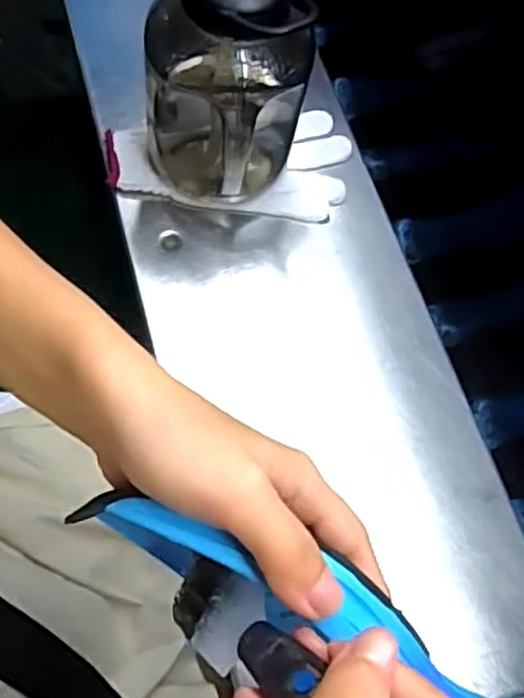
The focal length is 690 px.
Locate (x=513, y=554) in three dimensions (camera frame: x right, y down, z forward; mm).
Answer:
(191, 156, 528)

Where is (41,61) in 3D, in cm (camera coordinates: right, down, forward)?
(-39.7, -51.9, 123.6)

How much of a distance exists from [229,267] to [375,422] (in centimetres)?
18.4

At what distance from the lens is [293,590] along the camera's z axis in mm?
234

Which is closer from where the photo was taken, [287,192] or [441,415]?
[441,415]

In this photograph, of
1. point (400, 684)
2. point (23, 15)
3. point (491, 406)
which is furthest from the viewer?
point (23, 15)

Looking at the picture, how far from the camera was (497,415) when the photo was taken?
0.622 metres

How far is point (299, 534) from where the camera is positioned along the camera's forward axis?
0.766ft

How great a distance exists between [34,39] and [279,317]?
2.976 feet

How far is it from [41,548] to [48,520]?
1.8cm

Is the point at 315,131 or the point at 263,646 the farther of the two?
the point at 315,131

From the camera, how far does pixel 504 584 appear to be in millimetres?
518

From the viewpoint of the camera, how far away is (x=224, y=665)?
0.807ft

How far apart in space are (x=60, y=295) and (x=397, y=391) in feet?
1.150

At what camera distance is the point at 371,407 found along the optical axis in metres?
0.560

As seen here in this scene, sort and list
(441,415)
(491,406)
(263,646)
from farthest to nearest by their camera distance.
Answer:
(491,406), (441,415), (263,646)

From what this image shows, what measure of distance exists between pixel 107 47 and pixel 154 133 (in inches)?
5.63

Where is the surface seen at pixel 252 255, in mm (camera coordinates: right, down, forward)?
(-8, -83, 607)

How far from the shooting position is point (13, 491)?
1.558 ft

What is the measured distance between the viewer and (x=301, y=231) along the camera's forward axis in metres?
0.623

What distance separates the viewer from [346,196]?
636 mm

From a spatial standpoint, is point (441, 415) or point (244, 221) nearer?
point (441, 415)

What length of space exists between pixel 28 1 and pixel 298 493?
1171 millimetres
